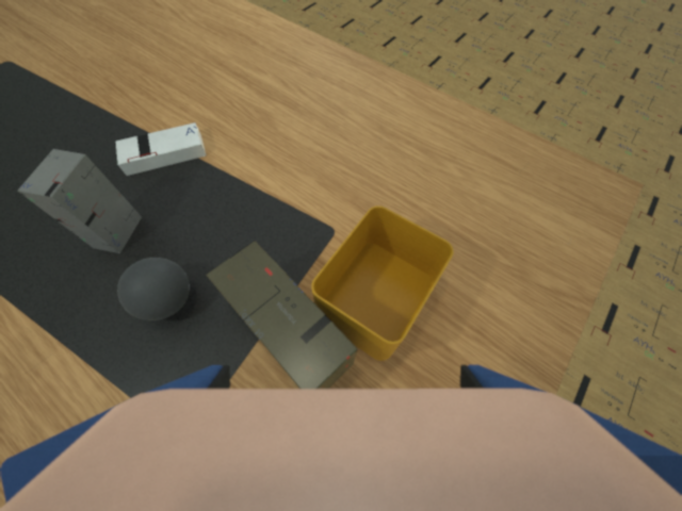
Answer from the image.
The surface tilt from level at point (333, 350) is 0 degrees.
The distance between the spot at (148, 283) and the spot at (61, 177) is 0.114 meters.
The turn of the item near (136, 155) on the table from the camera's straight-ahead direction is 67 degrees.
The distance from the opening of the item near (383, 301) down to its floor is 0.065 meters.
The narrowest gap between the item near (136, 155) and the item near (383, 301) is 0.234 meters.
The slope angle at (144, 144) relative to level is 0 degrees.
